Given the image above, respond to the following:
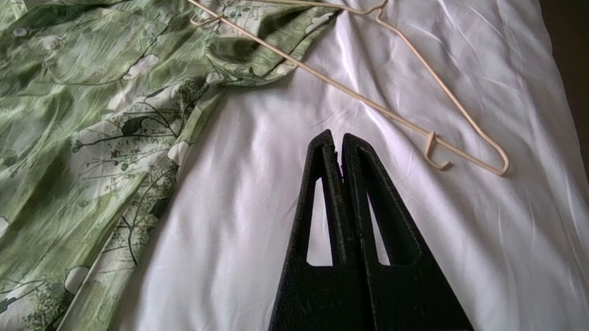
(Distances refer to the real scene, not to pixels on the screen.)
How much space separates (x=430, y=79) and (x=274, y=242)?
237 mm

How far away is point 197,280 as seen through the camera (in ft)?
0.981

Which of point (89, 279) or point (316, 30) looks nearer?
point (89, 279)

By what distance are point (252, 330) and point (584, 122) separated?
1240 mm

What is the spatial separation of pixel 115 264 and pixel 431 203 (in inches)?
10.05

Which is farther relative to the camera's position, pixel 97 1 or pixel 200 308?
pixel 97 1

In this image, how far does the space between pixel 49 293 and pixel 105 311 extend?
4.7 centimetres

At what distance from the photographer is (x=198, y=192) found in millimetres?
338

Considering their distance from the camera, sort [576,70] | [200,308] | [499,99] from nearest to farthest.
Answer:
[200,308], [499,99], [576,70]

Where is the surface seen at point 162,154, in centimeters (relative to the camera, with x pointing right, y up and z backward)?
(-11.8, 1.0, -35.5)

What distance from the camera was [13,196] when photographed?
334mm

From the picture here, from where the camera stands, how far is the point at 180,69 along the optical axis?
41.7 cm

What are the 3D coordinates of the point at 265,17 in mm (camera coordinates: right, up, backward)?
(-33, 170, -443)

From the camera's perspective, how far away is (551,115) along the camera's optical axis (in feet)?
1.242

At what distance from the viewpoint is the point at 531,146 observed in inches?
13.92

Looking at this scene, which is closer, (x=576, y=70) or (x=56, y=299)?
(x=56, y=299)

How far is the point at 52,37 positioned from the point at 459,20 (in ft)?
1.547

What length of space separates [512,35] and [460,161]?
7.97 inches

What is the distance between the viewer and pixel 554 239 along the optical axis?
29.8 cm

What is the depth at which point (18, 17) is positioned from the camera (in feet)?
1.462

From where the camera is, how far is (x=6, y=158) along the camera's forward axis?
0.371 m

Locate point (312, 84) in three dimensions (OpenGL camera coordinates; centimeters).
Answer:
(1.9, 8.4, -40.2)

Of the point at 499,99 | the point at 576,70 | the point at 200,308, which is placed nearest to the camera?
the point at 200,308
